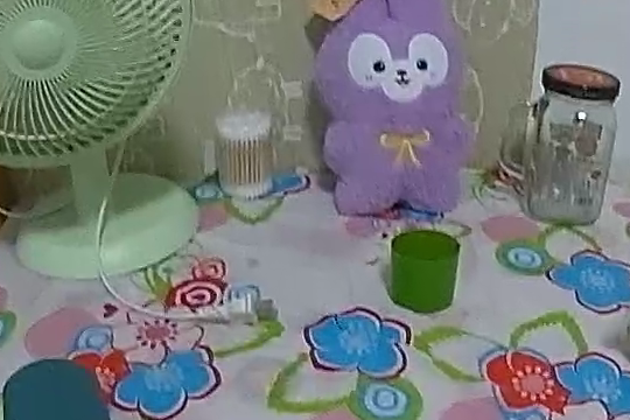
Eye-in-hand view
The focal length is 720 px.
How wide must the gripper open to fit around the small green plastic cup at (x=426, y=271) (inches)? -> 2.2 in wide.
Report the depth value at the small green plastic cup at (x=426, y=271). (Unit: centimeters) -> Maybe 52.7 cm.
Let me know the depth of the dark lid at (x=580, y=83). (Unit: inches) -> Depth: 23.9 in.
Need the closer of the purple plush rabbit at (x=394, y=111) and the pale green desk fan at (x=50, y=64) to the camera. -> It looks like the pale green desk fan is nearer.
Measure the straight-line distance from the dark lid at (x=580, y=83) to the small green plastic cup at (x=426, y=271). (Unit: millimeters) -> Around 236 mm, point to point.
